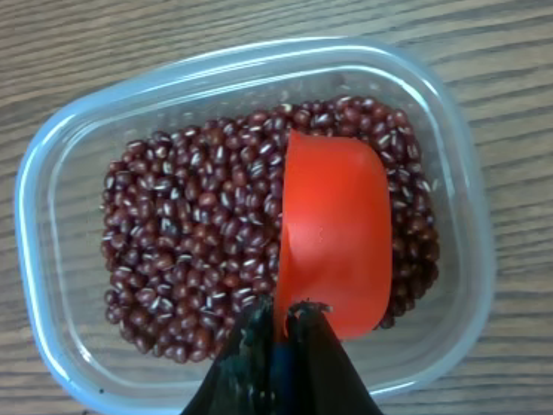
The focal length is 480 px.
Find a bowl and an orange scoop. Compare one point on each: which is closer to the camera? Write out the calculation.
Bowl: pixel (133, 387), depth ≈ 16.8 cm
Orange scoop: pixel (335, 274), depth ≈ 12.4 cm
Compare the depths: 12.4 < 16.8
Closer: orange scoop
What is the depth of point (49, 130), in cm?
16.8
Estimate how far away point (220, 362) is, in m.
0.069
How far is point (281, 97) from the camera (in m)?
0.184
